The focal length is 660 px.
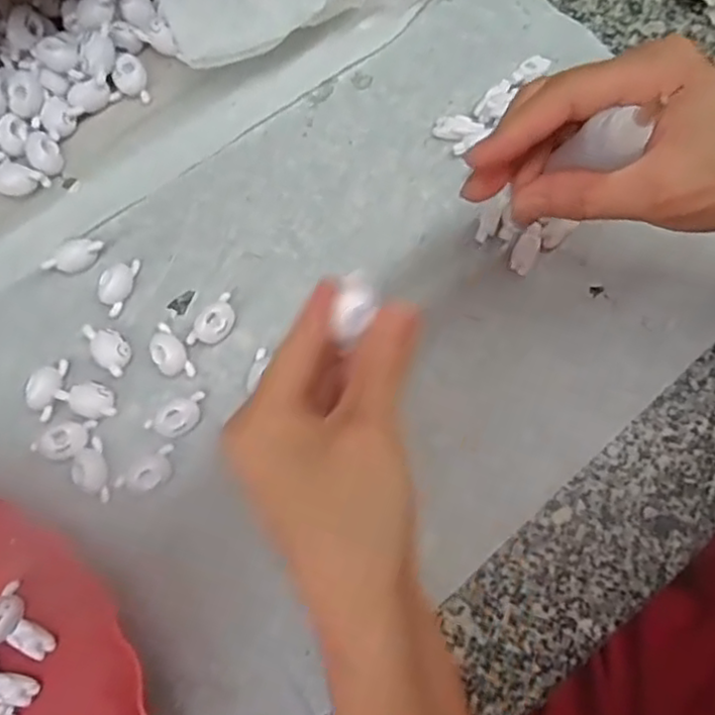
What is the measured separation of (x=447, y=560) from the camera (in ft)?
1.098

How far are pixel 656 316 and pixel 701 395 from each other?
0.048 m

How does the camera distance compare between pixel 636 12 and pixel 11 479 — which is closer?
pixel 11 479

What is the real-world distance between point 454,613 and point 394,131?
0.273m

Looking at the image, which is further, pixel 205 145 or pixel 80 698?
pixel 205 145

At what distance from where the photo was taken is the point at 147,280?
15.01 inches

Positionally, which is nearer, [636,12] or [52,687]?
[52,687]

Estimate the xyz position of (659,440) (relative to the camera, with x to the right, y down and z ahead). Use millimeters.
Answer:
(158, 44, 347)

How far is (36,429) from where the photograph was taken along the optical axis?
355 mm

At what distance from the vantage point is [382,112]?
1.320 ft

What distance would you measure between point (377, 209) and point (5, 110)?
0.215 meters

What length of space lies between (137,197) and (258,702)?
0.283 metres

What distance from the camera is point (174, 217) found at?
15.38 inches

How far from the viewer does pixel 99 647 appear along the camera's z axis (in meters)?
0.333

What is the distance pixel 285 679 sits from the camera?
1.064 feet

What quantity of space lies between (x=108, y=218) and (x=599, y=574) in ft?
1.092

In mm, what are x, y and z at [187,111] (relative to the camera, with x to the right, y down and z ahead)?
(-103, -148, 401)

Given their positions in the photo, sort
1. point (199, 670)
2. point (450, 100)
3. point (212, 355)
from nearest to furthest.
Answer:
point (199, 670) < point (212, 355) < point (450, 100)

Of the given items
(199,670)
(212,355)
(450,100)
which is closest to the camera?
(199,670)

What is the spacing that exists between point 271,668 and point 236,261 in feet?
0.709

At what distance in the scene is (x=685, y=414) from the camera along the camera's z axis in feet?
1.149

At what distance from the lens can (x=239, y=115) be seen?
15.84 inches

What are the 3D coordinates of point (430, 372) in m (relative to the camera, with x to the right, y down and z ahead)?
(0.039, 0.008, 0.356)
